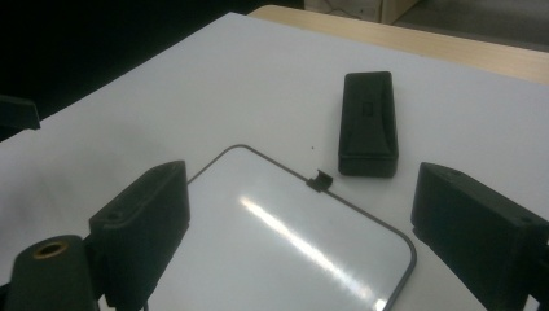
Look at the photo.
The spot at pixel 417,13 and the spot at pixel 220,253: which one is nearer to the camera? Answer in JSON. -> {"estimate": "spot at pixel 220,253"}
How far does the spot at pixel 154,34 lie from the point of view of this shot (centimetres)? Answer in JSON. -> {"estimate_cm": 53.7}
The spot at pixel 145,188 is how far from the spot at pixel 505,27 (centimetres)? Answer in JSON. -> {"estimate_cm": 164.8}
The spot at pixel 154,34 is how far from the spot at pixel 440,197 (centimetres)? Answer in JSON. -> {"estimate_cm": 58.7}
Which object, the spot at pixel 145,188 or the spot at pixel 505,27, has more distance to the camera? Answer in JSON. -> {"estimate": "spot at pixel 505,27"}
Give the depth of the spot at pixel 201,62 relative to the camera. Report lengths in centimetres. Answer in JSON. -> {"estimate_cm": 45.5}
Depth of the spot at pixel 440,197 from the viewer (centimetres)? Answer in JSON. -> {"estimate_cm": 8.2}
